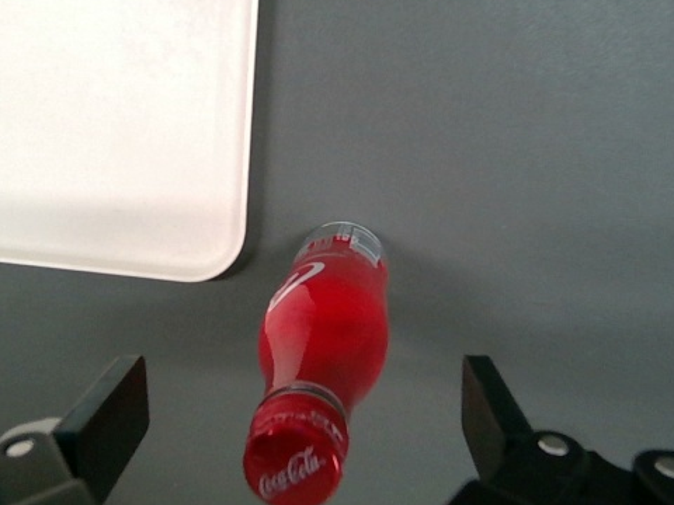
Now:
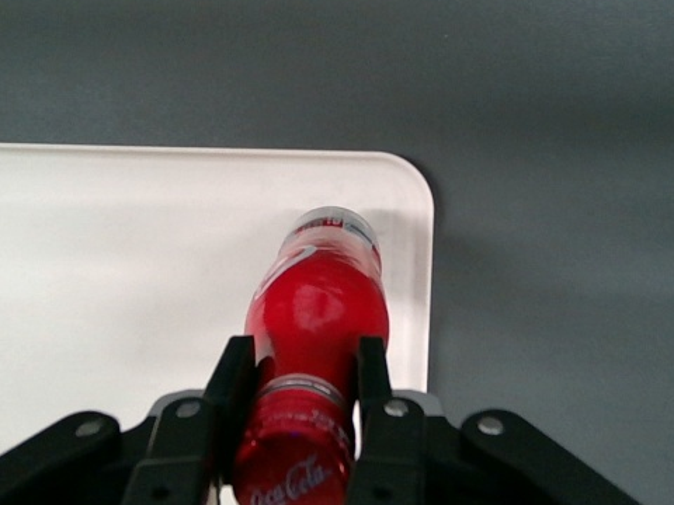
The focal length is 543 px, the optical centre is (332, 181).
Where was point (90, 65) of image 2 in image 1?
out of view
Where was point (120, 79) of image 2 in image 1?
out of view
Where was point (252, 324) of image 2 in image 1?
moved
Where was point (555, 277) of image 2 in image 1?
out of view
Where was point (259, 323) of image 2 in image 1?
moved
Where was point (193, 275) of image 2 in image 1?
out of view
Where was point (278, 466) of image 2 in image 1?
moved
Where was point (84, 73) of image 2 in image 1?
out of view
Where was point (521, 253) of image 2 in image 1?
out of view
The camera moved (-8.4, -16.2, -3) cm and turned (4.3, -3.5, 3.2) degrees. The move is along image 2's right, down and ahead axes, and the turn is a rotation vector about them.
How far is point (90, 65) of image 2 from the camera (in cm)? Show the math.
Match in image 1: out of view, so can't triangulate
Estimated depth ≈ 35.4 cm
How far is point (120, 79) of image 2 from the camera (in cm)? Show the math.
Match in image 1: out of view, so can't triangulate
Estimated depth ≈ 35.2 cm
